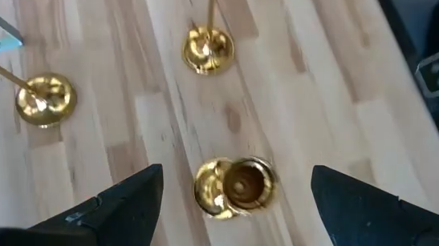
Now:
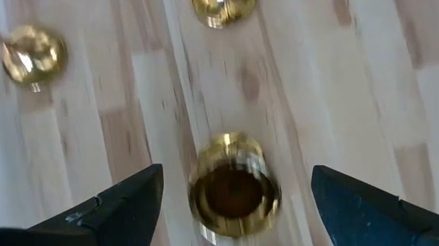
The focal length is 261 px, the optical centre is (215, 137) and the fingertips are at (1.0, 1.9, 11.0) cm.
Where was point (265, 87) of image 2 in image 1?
[245, 120]
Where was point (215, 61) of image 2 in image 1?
[204, 100]
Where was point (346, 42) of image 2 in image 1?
[304, 85]
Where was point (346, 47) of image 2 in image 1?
[304, 89]
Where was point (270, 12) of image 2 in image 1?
[245, 62]
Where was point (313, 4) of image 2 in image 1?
[277, 57]
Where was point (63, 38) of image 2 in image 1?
[73, 84]
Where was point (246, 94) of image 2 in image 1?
[231, 127]
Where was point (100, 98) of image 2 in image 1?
[107, 135]
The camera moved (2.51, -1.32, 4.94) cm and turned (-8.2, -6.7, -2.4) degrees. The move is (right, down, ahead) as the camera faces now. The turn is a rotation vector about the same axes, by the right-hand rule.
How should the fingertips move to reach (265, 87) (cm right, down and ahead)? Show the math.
Same point in image 1: (245, 120)
Lens distortion: small
Corrected for the turn = (245, 120) rotated by (8.2, 6.7, 2.4) degrees = (279, 83)
Shift in x = 279 − 265 = 14 px
Pixels from centre = 279 − 215 = 64 px
Depth = (focal length × move right − pixels from centre × move ahead) / shift = (261 × 2.51 − 64 × 4.94) / 14 = (655.11 − 316.16) / 14 = 338.95 / 14 = 24.2 cm
Right of the camera = (x − centre x) × depth / focal length = (265 − 215) × 24.2 / 261 = 4.6 cm
Down from the camera = (y − centre y) × depth / focal length = (87 − 137) × 24.2 / 261 = -4.6 cm
Offset = (right, down, depth) − fingertips = (4.6, -4.6, 24.2) − (1.0, 1.9, 11.0) = (3.6, -6.5, 13.2) cm
Would the fingertips close on that exact spot? no
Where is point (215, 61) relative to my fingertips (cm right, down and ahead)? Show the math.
Same point in image 1: (204, 100)
Lens distortion: small
Corrected for the turn = (204, 100) rotated by (8.2, 6.7, 2.4) degrees = (237, 61)
Shift in x = 237 − 215 = 22 px
Pixels from centre = 237 − 215 = 22 px
Depth = (focal length × move right − pixels from centre × move ahead) / shift = (261 × 2.51 − 22 × 4.94) / 22 = (655.11 − 108.68) / 22 = 546.43 / 22 = 24.8 cm
Right of the camera = (x − centre x) × depth / focal length = (215 − 215) × 24.8 / 261 = 0.0 cm
Down from the camera = (y − centre y) × depth / focal length = (61 − 137) × 24.8 / 261 = -7.2 cm
Offset = (right, down, depth) − fingertips = (0.0, -7.2, 24.8) − (1.0, 1.9, 11.0) = (-1.0, -9.1, 13.8) cm
Would the fingertips close on that exact spot? no
